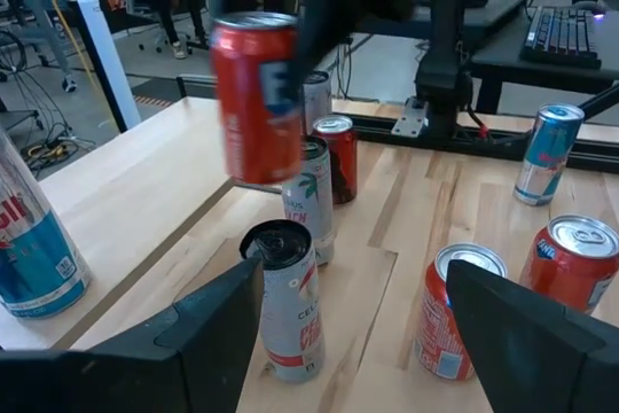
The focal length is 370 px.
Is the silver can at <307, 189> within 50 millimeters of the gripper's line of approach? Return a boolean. false
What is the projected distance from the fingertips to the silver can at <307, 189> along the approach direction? about 280 millimeters
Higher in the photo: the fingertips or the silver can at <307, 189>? the silver can at <307, 189>
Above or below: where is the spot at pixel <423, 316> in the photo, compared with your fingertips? below
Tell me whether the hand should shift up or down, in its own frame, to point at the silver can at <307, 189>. down
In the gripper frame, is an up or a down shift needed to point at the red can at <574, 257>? down
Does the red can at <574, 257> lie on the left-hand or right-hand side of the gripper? right
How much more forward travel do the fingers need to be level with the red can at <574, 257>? about 173 millimeters
